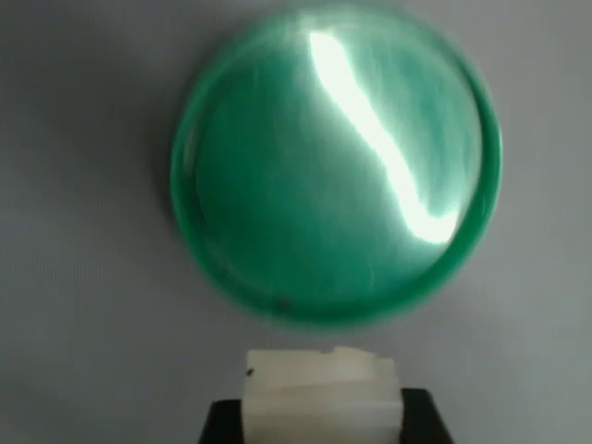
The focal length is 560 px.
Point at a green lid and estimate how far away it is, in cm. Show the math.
Location: (334, 166)
Endpoints: (174, 138), (495, 192)
Apparent size = √((495 - 174)² + (192 - 138)²) = 326 px
Real size ≈ 9.0 cm
Depth = focal length · real size / apparent size = 560 · 9.0 / 326 = 15.5 cm
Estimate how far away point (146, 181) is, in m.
0.155
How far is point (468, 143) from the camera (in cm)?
15.6
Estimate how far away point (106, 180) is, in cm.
15.4
